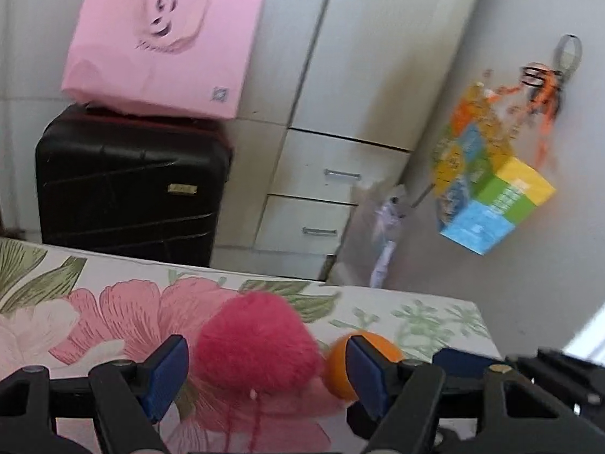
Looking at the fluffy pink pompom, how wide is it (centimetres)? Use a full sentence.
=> The fluffy pink pompom measures 6.2 cm across.
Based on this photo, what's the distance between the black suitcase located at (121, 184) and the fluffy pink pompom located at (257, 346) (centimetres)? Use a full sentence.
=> As the crow flies, the black suitcase located at (121, 184) to the fluffy pink pompom located at (257, 346) is 54.2 cm.
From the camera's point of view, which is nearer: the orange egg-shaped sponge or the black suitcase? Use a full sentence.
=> In the depth comparison of the orange egg-shaped sponge and the black suitcase, the closer one is the orange egg-shaped sponge.
